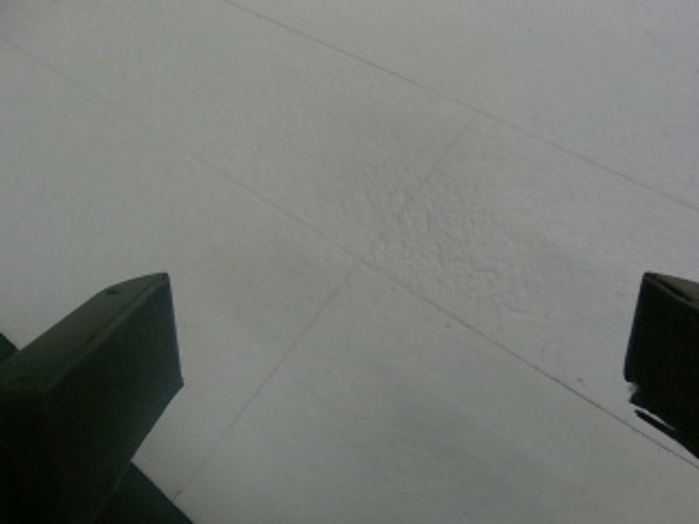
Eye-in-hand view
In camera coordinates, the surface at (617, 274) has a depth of 17.9 cm.
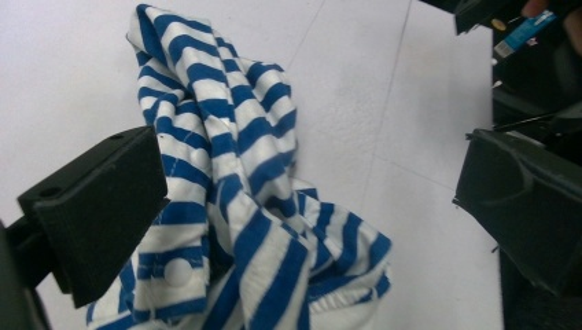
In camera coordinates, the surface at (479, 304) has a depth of 19.6 cm.
